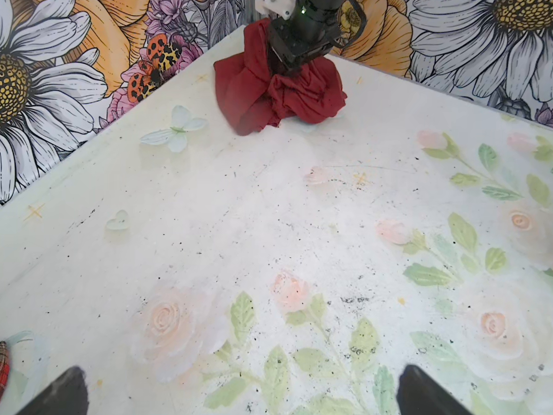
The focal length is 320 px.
Which sits further from the lens, point (540, 152) or point (187, 354)? Answer: Looks like point (540, 152).
In this picture, how far from the camera is point (219, 381)? Give it in cm. Answer: The camera is 33.2 cm from point (219, 381).
depth check: point (10, 279) vs point (353, 128), which is farther Answer: Point (353, 128) is further.
Which lies at a shorter distance from the camera: point (95, 143) or point (433, 275)? Answer: The nearer one is point (433, 275).
